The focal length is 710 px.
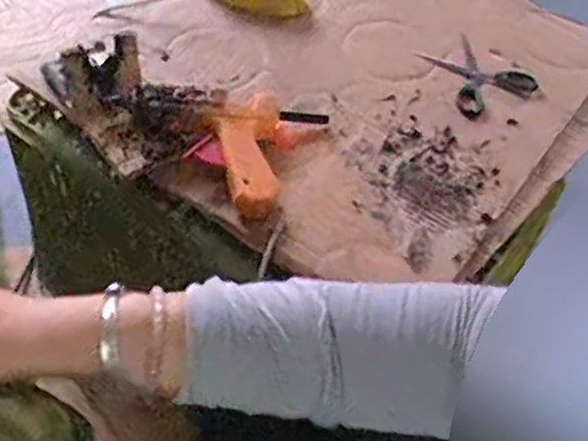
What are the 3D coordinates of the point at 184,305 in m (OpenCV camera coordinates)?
(-0.053, 0.041, 0.345)

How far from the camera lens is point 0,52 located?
4.337ft

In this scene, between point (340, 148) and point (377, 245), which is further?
point (340, 148)

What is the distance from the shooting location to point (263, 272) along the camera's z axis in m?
0.689

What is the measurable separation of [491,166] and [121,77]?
404mm

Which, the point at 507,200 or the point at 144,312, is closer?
the point at 144,312

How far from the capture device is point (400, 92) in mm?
844

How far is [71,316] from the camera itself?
33.9cm

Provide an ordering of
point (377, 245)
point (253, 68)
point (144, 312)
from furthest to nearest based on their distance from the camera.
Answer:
1. point (253, 68)
2. point (377, 245)
3. point (144, 312)

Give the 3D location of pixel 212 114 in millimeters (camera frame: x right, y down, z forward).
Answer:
(-85, -110, 746)

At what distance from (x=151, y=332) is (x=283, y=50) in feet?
1.956

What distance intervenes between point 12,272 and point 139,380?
776 millimetres

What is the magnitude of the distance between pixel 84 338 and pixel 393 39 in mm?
672

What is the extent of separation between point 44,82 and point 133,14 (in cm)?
15.2

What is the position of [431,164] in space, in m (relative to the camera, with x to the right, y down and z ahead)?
(0.148, -0.060, 0.769)

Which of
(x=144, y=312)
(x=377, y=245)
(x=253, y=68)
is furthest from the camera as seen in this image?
(x=253, y=68)

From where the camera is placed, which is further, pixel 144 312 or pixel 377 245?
pixel 377 245

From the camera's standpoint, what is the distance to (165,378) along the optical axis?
34.5 cm

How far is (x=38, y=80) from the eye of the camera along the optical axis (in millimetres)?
815

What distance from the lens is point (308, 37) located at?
0.893 meters

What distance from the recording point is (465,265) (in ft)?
2.300

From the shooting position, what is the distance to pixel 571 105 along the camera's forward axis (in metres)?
0.837

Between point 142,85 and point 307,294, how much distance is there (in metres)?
0.472
